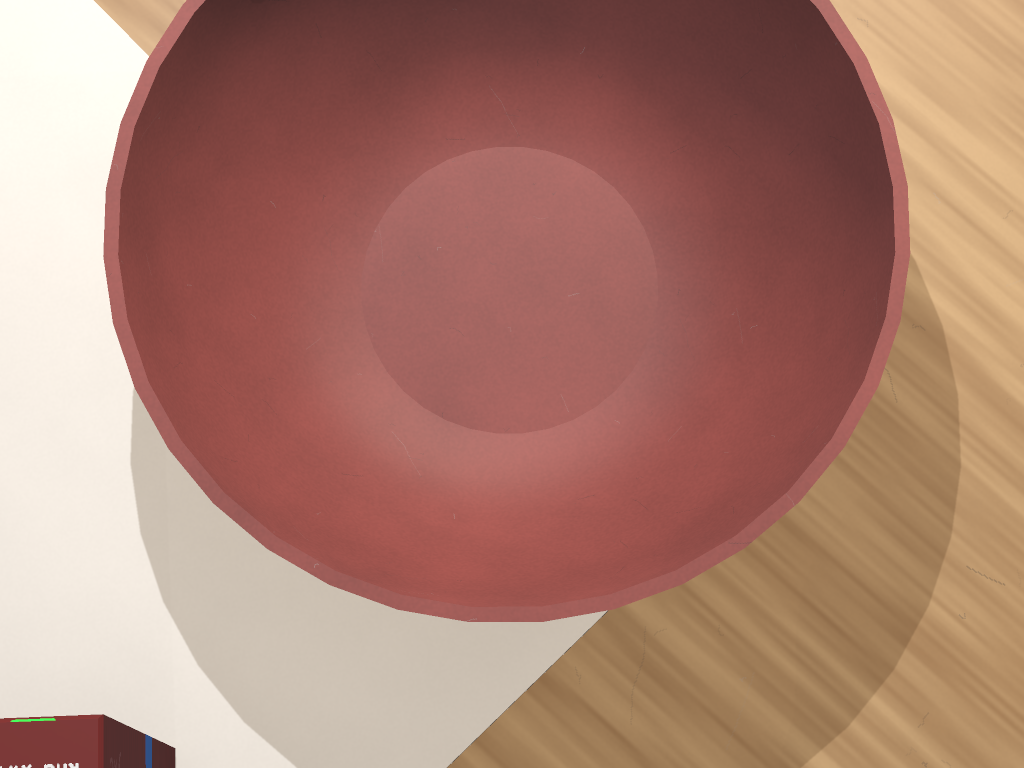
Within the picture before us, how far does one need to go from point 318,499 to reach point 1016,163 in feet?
0.580

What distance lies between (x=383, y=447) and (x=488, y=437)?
0.076 feet

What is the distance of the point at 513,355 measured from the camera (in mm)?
526

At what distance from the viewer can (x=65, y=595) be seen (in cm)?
52.0

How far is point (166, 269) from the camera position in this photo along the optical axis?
0.497 meters

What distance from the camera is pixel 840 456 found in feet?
1.726

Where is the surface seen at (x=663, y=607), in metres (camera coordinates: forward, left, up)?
(0.519, -0.033, -0.049)

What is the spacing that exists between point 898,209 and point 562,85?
0.304 feet

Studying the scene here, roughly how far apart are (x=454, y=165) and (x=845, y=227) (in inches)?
3.63

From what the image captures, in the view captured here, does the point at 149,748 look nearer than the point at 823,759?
Yes

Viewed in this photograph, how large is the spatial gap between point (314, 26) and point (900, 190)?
0.132 meters

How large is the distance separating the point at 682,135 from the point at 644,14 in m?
0.028

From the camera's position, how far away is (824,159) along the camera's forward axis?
0.503 metres

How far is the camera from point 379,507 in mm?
504

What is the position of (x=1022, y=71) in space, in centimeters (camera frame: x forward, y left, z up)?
(54.5, -11.6, 7.1)

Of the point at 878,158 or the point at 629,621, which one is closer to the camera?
the point at 878,158

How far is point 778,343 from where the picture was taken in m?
0.509

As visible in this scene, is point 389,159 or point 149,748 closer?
point 149,748

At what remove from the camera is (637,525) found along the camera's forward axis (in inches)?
19.60

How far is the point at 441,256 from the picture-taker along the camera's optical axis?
532mm

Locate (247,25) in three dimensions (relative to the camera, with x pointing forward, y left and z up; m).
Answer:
(0.505, 0.056, 0.076)
